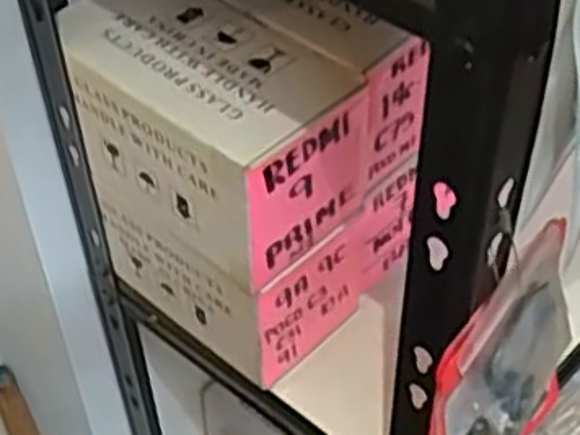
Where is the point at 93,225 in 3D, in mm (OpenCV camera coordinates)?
(-131, 5, 672)

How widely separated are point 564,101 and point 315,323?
1.106ft

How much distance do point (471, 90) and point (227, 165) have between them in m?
0.168

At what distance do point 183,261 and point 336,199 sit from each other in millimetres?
101

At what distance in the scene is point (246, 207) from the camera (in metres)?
0.509

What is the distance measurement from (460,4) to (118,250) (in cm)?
37.5

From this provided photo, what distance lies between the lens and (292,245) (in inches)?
22.22

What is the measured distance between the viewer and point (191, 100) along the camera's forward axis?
533mm

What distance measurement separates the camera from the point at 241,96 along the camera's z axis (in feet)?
1.749

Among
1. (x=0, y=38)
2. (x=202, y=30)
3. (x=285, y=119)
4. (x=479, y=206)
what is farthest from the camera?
(x=0, y=38)

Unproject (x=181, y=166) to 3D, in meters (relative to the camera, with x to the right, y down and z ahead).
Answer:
(-0.058, -0.027, 0.540)

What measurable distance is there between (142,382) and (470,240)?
449 millimetres

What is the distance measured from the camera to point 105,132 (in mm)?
580

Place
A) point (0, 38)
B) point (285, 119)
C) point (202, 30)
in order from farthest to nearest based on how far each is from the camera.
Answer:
point (0, 38), point (202, 30), point (285, 119)

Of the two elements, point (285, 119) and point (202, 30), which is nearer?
point (285, 119)

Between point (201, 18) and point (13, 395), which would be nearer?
point (201, 18)

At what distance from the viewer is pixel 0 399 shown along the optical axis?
0.938 m

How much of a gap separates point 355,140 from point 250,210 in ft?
0.272

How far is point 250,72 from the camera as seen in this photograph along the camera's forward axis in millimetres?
546

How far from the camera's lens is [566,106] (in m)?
0.321

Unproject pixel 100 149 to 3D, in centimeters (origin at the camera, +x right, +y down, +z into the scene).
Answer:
(-11.2, -4.0, 59.8)

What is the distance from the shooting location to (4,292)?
873 millimetres

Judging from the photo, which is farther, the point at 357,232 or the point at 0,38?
the point at 0,38
